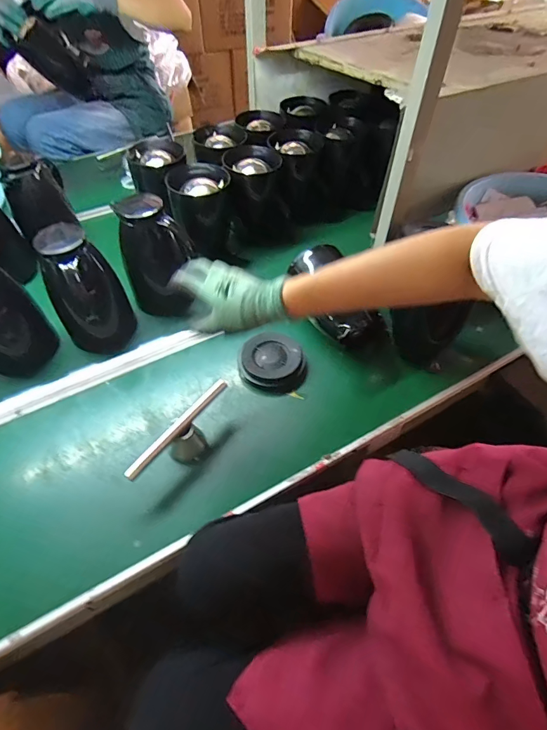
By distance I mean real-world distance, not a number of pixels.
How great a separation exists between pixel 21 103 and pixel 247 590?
1517 millimetres

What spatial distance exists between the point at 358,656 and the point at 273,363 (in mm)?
446

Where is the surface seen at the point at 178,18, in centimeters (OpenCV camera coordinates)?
(-27.5, -100.5, 114.5)

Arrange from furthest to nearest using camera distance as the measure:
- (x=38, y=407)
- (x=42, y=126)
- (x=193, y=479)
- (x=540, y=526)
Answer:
(x=42, y=126) → (x=38, y=407) → (x=193, y=479) → (x=540, y=526)

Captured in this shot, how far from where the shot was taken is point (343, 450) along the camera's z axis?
0.642 m

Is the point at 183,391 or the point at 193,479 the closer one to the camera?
the point at 193,479

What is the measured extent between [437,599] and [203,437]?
39.5cm

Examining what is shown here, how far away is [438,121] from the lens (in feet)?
3.291

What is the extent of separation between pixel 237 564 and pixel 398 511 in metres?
0.213

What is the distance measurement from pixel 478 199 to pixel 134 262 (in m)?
0.790

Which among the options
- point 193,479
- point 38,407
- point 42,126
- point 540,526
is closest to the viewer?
point 540,526

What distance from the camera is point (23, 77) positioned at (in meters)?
1.586

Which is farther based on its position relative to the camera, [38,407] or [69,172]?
[69,172]

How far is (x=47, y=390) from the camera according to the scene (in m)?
0.709

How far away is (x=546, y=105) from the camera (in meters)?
1.003

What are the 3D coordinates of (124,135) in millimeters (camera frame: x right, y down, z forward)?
(-506, -780, 1344)

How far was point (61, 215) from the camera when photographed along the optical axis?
0.923 m

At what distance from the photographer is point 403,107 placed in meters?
0.676

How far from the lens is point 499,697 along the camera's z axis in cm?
35.7

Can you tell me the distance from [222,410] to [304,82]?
3.070ft

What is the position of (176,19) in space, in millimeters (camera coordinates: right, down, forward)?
(-284, -1006, 1151)

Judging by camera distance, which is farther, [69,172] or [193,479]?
[69,172]

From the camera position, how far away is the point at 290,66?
1.026 m
